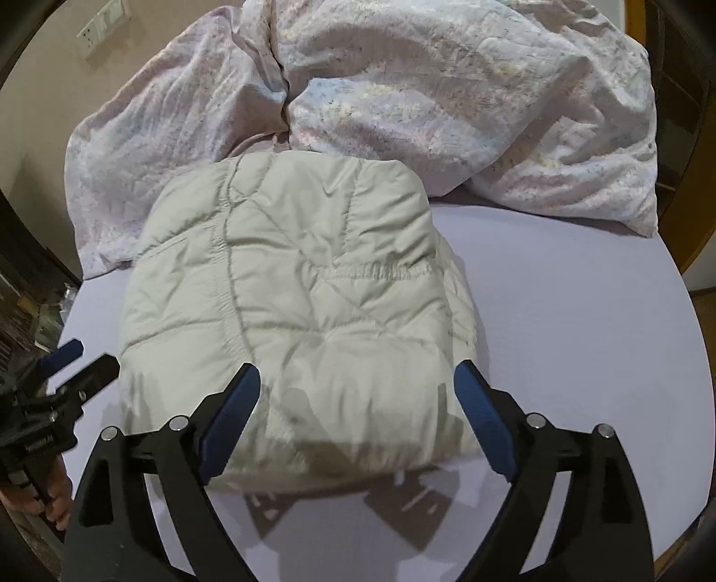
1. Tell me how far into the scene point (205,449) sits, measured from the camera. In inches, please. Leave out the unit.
2.4
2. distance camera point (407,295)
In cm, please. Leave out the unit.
15.3
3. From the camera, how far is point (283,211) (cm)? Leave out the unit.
17.5
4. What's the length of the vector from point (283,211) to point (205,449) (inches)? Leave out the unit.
5.9
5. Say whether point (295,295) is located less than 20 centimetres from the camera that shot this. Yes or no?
Yes
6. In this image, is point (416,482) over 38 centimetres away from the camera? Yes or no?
No
